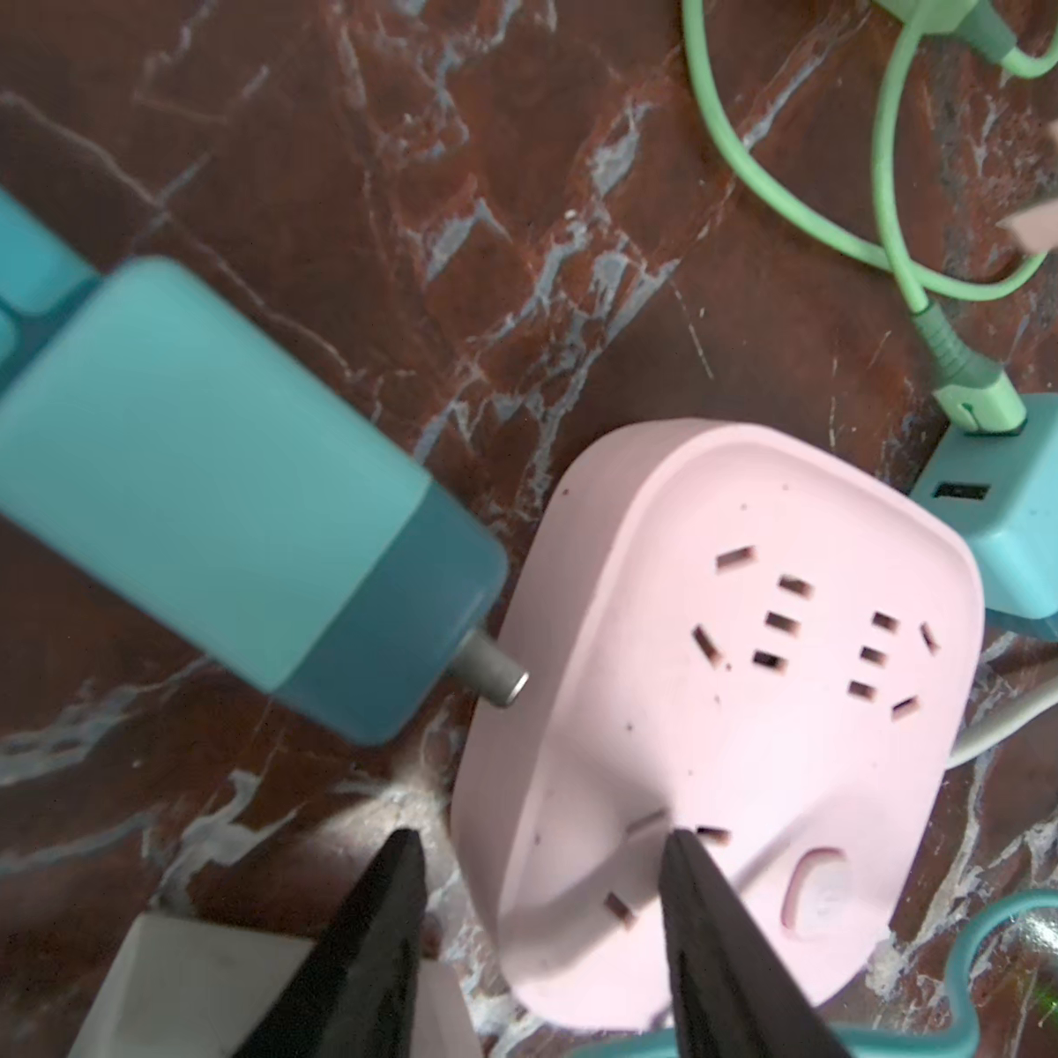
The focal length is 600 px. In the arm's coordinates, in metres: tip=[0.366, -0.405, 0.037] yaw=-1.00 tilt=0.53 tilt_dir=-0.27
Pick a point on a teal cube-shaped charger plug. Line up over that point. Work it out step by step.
Teal cube-shaped charger plug: at (1031, 494)
Spot straight below the gripper: (538, 870)
Gap right in the image ~ 0.119 m
Gap up in the image ~ 0.053 m
Image right, in the arm's axes = (cos(yaw), sin(yaw)) = (cos(-1.00), sin(-1.00)) = (0.540, -0.841)
Image up, in the arm's axes = (-sin(yaw), cos(yaw)) = (0.841, 0.540)
Move = gap right * image right + gap up * image up = 0.119 * (0.540, -0.841) + 0.053 * (0.841, 0.540) = (0.109, -0.071) m
New position = tip + move = (0.366, -0.405) + (0.109, -0.071) = (0.475, -0.476) m
Distance to move = sqrt(0.109**2 + (-0.071)**2) = 0.130 m
Already lined up (within 0.02 m)? 0.130 >= 0.02, so no
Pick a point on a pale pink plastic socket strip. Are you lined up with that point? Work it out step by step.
Pale pink plastic socket strip: at (743, 629)
Spot straight below the gripper: (538, 870)
Gap right in the image ~ 0.034 m
Gap up in the image ~ 0.034 m
Image right, in the arm's axes = (cos(yaw), sin(yaw)) = (cos(-1.00), sin(-1.00)) = (0.540, -0.841)
Image up, in the arm's axes = (-sin(yaw), cos(yaw)) = (0.841, 0.540)
Move = gap right * image right + gap up * image up = 0.034 * (0.540, -0.841) + 0.034 * (0.841, 0.540) = (0.047, -0.010) m
New position = tip + move = (0.366, -0.405) + (0.047, -0.010) = (0.413, -0.415) m
Distance to move = sqrt(0.047**2 + (-0.010)**2) = 0.048 m
Lined up (within 0.02 m)? 0.048 >= 0.02, so no
